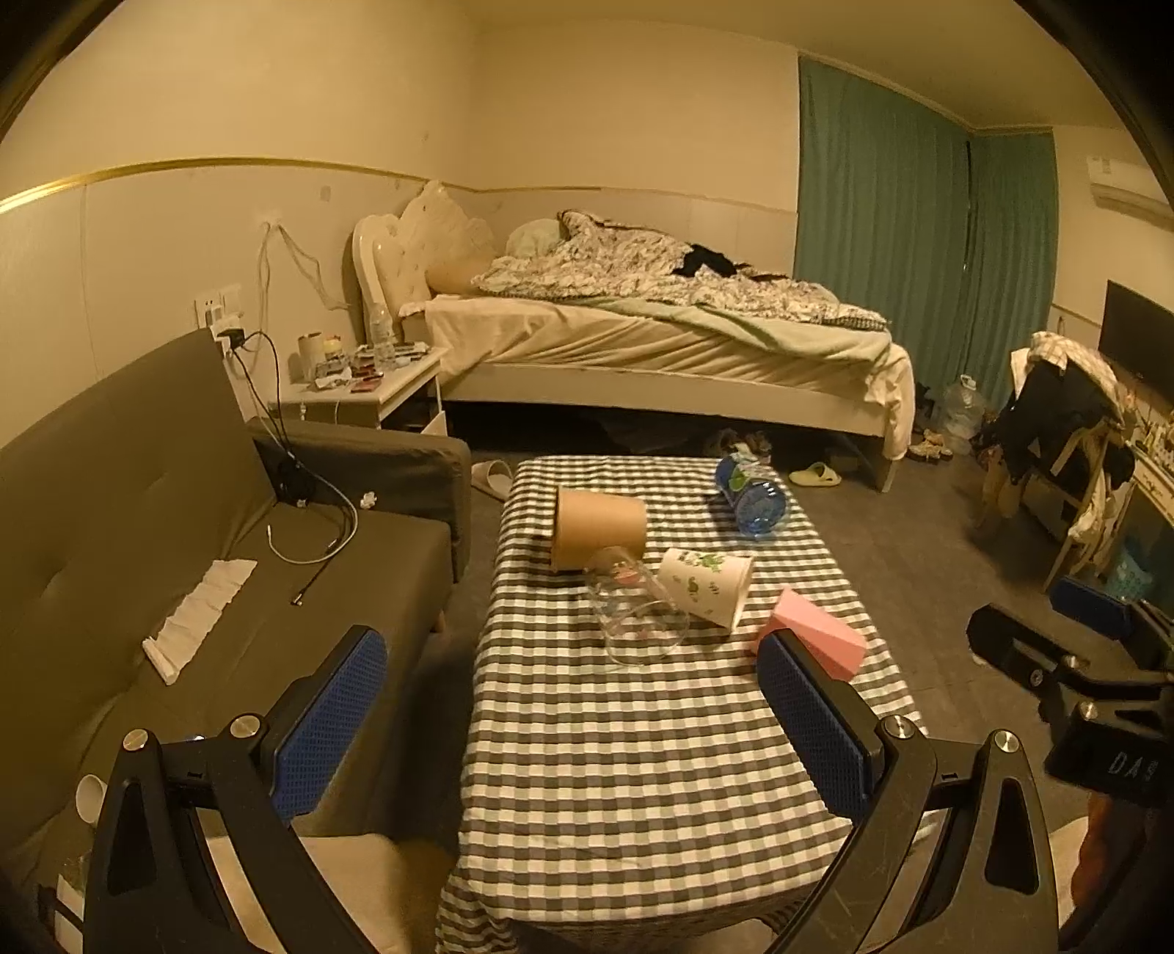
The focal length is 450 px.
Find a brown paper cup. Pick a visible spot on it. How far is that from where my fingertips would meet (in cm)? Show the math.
Where the fingertips would meet: at (569, 620), depth ≈ 13.1 cm
Brown paper cup: at (588, 521), depth ≈ 42.6 cm
Ahead = object depth - fingertip depth = 42.6 - 13.1 = 29.5 cm
Right of the fingertips ≈ 1.8 cm
Down from the fingertips ≈ -1.7 cm
Total distance = √(ahead² + right² + down²) = √(29.5² + 1.8² + (-1.7)²) = 29.6 cm
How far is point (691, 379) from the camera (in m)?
1.463
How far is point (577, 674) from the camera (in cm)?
36.3
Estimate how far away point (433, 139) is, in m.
1.686
